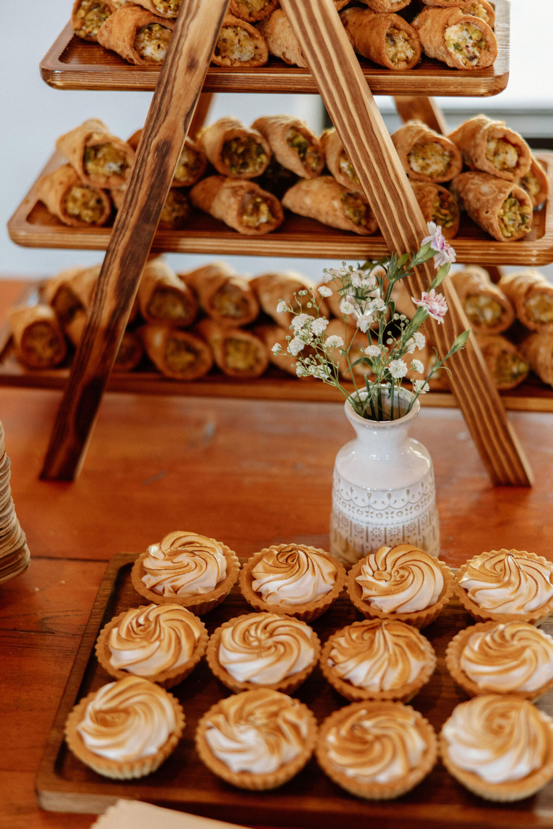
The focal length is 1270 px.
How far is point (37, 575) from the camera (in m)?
1.065
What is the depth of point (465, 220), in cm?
106.8
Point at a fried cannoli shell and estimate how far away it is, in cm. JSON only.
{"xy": [327, 204], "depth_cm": 104.6}
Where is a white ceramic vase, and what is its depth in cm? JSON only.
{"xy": [383, 488], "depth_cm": 95.8}
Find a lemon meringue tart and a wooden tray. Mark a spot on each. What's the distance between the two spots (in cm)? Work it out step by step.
Lemon meringue tart: pixel (256, 739), depth ≈ 83.0 cm
Wooden tray: pixel (275, 73), depth ≈ 95.6 cm
Offset in the image plane ≈ 46.8 cm
Depth offset = 95.6 − 83.0 = 12.6 cm
Distance = √(offset in the image plane² + depth offset²) = √(46.8² + 12.6²) = 48.5 cm
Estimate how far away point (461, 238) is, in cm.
103.5
